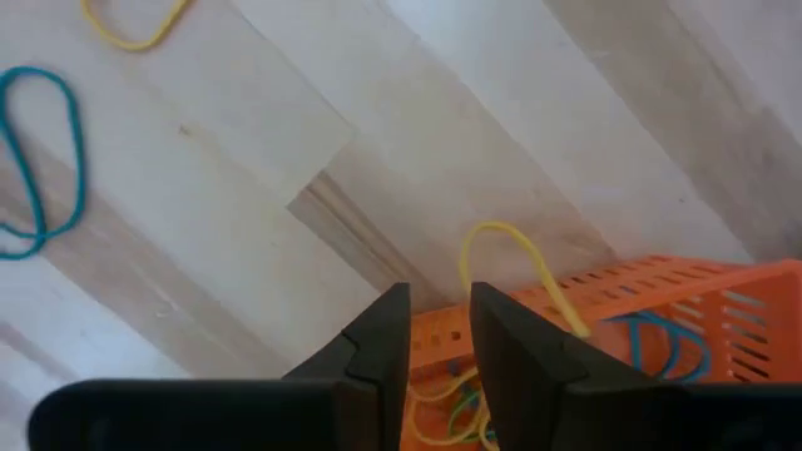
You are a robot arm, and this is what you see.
[request] The orange bin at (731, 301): left or right of the hand? Answer in JSON.
[reply] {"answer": "right"}
[request] How far up or down in the gripper frame must the TCP shift to be aligned with the orange bin (cm)? Answer in JSON. Count up as positive.
[reply] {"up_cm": -2.3}
[request] how far ahead of the gripper tips is the orange bin along its axis
Report lengths in cm. Answer in JSON.
[reply] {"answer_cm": 3.7}
